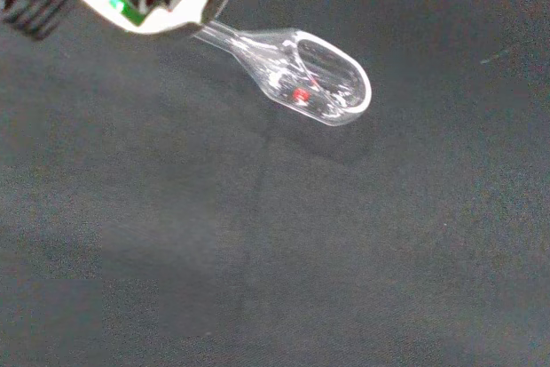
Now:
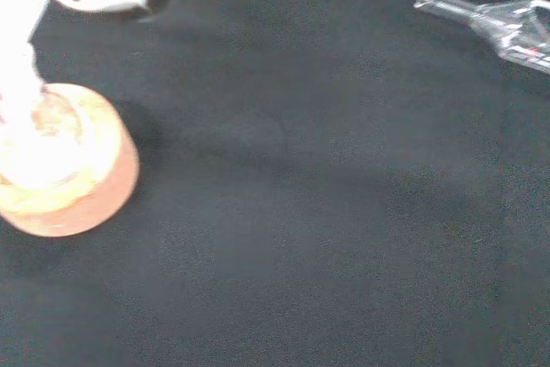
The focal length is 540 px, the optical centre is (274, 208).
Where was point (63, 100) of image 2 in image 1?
out of view
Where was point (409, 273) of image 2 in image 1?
out of view
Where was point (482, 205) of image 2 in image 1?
[220, 286]
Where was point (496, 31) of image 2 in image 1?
[262, 65]
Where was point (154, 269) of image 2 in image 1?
out of view
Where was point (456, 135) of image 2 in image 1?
[200, 192]
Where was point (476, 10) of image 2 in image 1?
[238, 37]
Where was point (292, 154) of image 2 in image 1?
out of view
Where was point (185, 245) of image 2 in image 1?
out of view
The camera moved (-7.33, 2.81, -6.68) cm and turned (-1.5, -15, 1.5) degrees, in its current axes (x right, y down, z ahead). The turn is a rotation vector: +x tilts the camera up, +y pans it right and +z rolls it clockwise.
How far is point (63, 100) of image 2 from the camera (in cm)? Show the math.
Same point in image 1: out of view, so can't triangulate
Depth by eye ≈ 27.0 cm
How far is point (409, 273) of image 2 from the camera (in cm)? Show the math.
Same point in image 1: out of view, so can't triangulate
Depth by eye ≈ 27.7 cm
